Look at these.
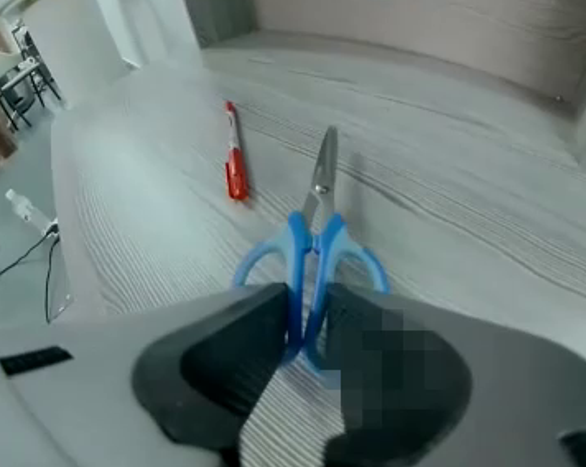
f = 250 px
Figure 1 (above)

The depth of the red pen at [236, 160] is 0.182 m.
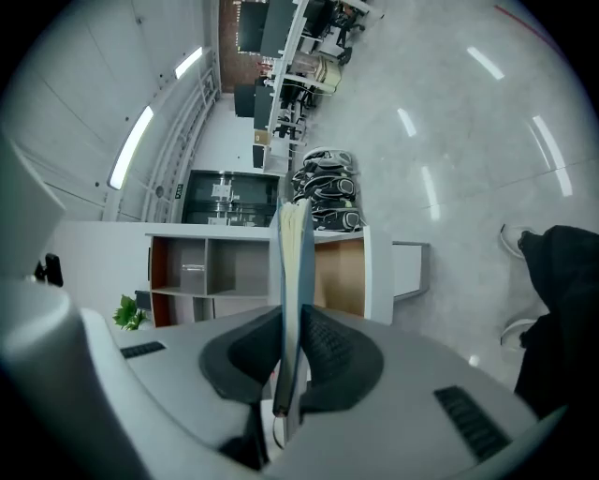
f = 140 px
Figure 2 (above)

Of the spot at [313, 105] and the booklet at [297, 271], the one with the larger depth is the spot at [313, 105].
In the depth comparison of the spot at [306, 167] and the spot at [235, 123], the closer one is the spot at [306, 167].
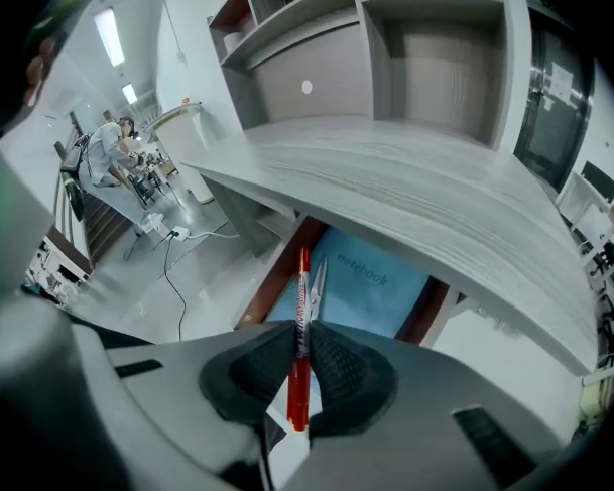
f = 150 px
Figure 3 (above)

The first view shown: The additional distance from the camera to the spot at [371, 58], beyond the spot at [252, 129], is 0.049 m.
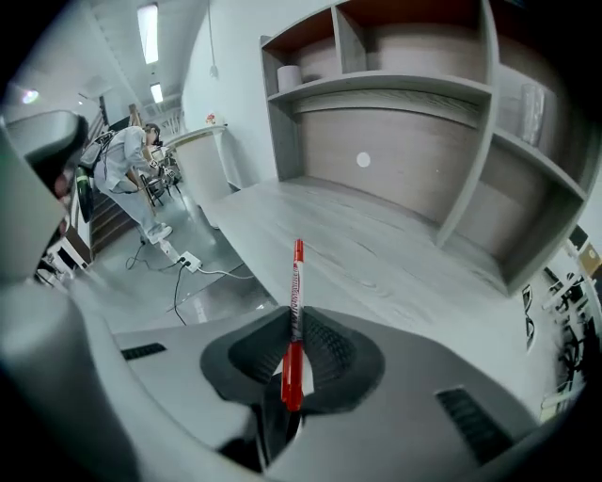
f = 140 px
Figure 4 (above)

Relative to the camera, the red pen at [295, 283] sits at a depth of 0.122 m.
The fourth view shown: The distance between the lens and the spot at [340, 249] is 0.278 m.
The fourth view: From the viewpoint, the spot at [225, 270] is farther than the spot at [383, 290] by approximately 0.576 m.
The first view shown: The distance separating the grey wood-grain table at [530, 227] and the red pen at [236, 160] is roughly 0.214 m.
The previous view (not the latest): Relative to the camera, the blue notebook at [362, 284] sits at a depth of 0.171 m.
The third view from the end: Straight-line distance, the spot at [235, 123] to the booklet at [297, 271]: 5.004 m.
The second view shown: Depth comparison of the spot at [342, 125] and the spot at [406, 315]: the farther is the spot at [342, 125].
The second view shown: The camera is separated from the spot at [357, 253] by 0.287 m.
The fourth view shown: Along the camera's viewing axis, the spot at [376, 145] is 0.354 m out.
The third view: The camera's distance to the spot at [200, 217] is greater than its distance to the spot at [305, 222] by 0.790 m.
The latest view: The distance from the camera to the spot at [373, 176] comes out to 0.419 m.
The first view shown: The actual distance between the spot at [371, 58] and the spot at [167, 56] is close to 0.417 m.
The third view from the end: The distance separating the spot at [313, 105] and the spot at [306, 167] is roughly 2.081 m.
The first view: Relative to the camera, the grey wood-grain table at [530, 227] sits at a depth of 0.123 m.
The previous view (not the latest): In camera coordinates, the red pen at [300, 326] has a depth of 0.110 m.
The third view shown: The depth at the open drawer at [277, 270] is 0.194 m.
